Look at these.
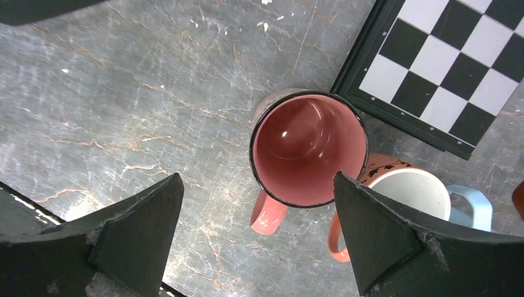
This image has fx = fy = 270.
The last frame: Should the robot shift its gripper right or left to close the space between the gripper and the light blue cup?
Right.
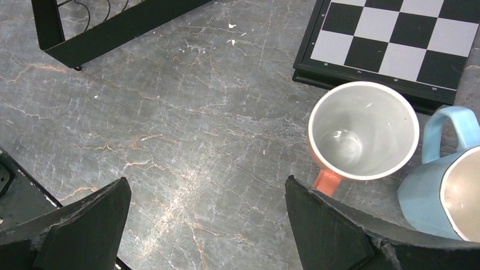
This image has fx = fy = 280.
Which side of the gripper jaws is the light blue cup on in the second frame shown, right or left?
Right.
